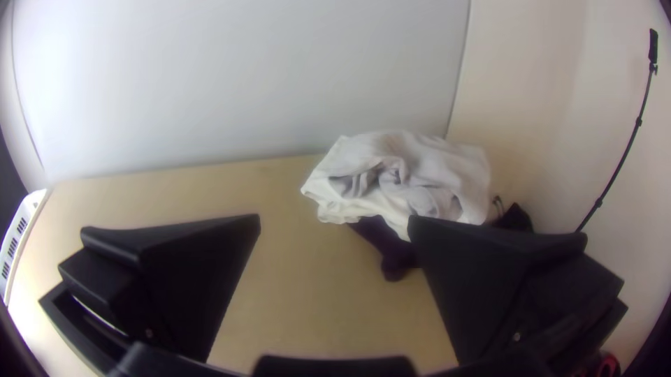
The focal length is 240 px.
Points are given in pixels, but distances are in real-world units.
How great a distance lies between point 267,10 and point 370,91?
0.352 meters

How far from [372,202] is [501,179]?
3.608ft

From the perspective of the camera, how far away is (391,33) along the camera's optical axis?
56.3 centimetres

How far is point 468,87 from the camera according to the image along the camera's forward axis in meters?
0.699

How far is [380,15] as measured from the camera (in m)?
0.530

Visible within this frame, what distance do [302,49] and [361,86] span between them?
7.55 inches

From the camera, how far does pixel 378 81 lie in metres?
0.637

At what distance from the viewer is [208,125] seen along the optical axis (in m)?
0.591

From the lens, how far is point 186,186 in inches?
18.80

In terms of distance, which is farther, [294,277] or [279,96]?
[279,96]

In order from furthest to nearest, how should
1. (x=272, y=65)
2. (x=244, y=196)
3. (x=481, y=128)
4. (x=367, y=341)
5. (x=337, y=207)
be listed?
1. (x=481, y=128)
2. (x=272, y=65)
3. (x=244, y=196)
4. (x=337, y=207)
5. (x=367, y=341)

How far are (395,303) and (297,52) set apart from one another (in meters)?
0.564

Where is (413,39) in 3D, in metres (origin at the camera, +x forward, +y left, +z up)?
(0.583, -0.215, 0.336)

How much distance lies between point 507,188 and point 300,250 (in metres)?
1.305

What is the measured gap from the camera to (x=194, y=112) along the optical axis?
560 millimetres

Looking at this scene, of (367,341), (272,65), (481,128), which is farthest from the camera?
(481,128)

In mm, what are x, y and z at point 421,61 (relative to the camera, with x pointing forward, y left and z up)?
(627, -250, 287)

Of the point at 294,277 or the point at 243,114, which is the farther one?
the point at 243,114

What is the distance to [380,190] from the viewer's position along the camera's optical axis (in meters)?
0.334

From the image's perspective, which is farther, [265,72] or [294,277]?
[265,72]

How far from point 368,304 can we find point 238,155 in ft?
1.779

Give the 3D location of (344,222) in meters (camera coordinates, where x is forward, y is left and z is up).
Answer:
(0.411, -0.014, -0.109)

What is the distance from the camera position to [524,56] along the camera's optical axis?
661mm
